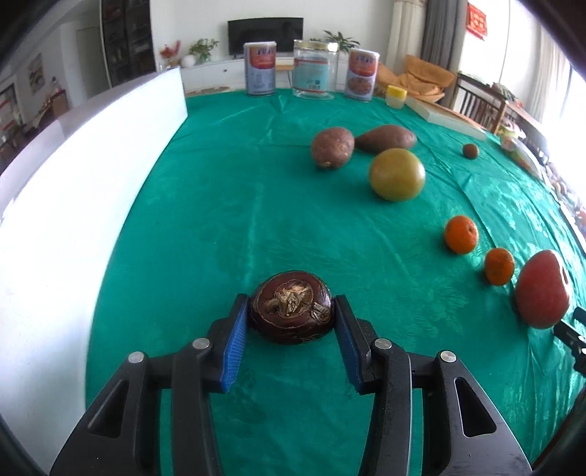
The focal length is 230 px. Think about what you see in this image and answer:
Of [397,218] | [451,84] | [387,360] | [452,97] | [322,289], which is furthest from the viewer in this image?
[452,97]

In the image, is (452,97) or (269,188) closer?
(269,188)

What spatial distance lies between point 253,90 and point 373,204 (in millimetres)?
370

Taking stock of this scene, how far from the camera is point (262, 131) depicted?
271 mm

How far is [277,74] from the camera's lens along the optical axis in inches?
81.28

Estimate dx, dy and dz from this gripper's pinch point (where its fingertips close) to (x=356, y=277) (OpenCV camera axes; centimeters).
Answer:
(4.3, -1.2, 1.1)

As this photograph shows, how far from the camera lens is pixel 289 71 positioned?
203.1cm

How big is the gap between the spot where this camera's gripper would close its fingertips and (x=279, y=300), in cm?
3.0

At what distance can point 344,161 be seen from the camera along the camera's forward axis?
0.200 m

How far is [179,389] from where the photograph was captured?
5.0 centimetres

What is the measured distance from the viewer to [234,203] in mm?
182

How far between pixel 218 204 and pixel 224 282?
2.91 inches

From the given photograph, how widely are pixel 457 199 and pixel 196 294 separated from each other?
27.1cm

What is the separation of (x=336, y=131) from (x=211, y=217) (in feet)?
0.463

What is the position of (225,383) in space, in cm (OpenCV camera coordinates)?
(-2.1, 4.6, 6.1)

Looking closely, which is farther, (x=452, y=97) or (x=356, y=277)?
(x=452, y=97)

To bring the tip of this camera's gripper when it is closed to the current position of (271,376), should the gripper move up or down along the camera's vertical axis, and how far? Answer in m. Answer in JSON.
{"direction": "down", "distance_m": 0.035}

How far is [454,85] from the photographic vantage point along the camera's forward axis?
142.3 cm

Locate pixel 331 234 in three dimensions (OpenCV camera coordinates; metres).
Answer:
(0.030, -0.005, 0.163)

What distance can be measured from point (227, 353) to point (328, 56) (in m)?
0.469

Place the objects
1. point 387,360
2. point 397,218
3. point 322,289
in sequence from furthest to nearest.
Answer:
point 397,218, point 322,289, point 387,360

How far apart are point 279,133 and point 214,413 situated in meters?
0.291

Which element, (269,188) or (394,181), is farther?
(269,188)

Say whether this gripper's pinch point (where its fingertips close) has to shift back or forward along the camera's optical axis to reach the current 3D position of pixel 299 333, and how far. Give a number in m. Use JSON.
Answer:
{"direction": "back", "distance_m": 0.034}

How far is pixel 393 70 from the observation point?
1.873m

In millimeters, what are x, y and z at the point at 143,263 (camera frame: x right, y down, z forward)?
(-109, 16, 142)

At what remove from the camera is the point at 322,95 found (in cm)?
37.6
